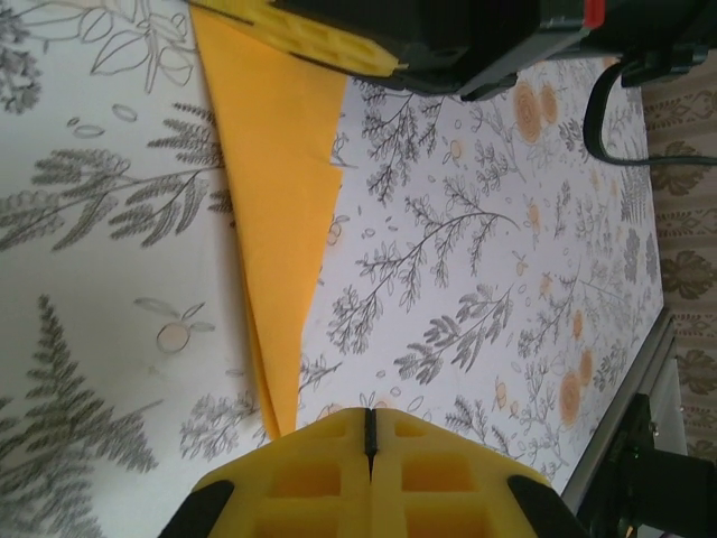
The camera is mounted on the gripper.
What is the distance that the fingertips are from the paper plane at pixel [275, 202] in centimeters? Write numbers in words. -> Eight centimetres
